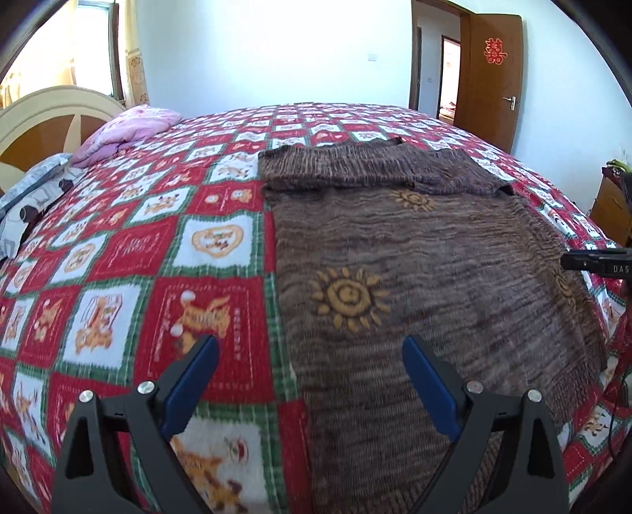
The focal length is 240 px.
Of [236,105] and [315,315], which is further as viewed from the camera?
[236,105]

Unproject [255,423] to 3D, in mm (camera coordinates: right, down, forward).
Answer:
(-30, 86, 113)

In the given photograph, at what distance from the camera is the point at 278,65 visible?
1.582 m

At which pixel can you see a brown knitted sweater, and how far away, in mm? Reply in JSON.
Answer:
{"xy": [427, 253], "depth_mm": 189}

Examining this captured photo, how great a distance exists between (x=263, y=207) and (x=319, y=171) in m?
0.099

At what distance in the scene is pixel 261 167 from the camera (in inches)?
13.27

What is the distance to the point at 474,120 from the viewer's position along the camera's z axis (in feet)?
6.149

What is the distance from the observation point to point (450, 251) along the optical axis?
19.3cm

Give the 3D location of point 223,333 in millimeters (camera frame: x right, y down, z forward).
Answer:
(-56, 43, 148)

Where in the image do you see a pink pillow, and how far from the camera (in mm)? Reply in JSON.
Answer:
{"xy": [126, 131], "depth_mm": 727}

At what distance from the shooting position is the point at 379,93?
6.061ft

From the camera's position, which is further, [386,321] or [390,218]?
[390,218]

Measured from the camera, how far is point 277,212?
0.788ft

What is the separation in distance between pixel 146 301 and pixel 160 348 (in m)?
0.046

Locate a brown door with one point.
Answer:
(490, 75)

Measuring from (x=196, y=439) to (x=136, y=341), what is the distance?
0.080m

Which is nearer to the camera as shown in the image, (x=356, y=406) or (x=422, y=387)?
(x=422, y=387)

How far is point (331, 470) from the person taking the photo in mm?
96

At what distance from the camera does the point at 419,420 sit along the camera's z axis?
11.3 centimetres
